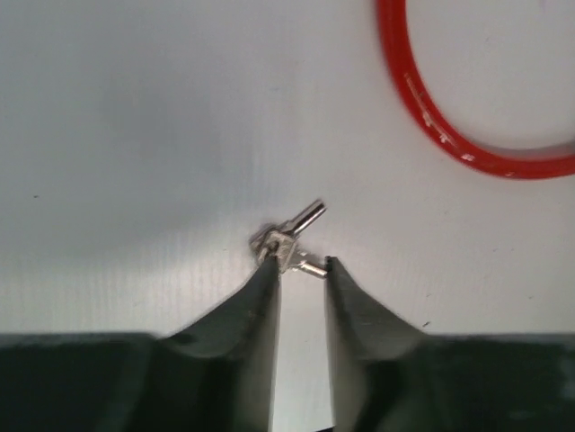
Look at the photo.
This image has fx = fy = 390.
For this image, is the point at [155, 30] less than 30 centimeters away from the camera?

Yes

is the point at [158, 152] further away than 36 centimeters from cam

No

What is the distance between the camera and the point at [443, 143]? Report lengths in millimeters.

Estimated at 198 millimeters.

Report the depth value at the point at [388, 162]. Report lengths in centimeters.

The point at [388, 162] sits about 19.8 centimeters away.

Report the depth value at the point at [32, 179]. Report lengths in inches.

About 5.7 inches from the camera.

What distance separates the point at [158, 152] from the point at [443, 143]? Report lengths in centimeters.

Approximately 14.0 centimeters.

